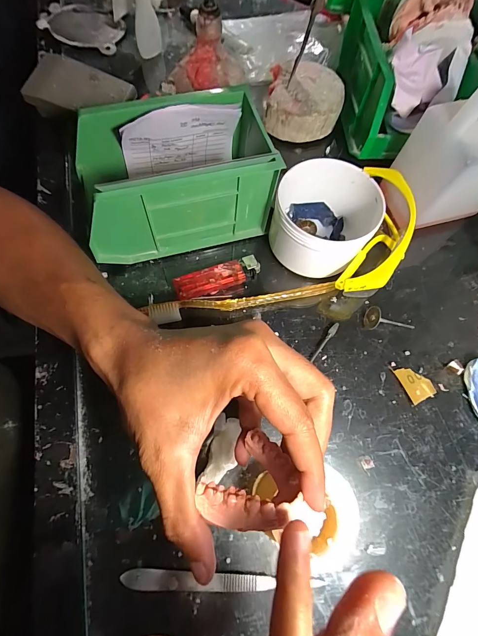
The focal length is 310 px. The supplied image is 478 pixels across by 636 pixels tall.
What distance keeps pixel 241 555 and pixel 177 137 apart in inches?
13.71

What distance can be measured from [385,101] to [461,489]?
13.77 inches

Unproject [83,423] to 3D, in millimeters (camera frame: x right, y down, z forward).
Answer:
(-127, 86, 252)

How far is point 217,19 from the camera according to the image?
296 millimetres

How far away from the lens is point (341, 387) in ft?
0.903

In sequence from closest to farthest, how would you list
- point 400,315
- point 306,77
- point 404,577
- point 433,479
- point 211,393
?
1. point 211,393
2. point 404,577
3. point 433,479
4. point 400,315
5. point 306,77

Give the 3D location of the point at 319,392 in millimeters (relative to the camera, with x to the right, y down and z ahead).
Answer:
(44, 41, 171)

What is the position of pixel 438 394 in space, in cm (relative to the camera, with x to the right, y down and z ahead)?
(17.4, 6.7, 27.7)

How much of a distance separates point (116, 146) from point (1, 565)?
43.0 centimetres

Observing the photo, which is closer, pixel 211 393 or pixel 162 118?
pixel 211 393

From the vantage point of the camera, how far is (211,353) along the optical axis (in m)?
0.157

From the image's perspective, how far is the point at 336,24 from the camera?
1.267 feet

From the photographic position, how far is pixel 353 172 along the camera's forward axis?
29.0 cm

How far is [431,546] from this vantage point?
23.5 cm

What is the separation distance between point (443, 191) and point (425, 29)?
14.9cm

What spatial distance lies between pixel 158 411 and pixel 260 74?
0.430 m

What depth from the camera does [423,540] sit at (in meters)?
0.236

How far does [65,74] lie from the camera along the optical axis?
35.9 centimetres

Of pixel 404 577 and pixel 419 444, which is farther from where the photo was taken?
pixel 419 444

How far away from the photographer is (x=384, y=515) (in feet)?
0.788

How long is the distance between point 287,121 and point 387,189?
0.133 meters

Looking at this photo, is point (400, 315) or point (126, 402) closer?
point (126, 402)

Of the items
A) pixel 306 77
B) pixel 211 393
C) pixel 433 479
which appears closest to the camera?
pixel 211 393
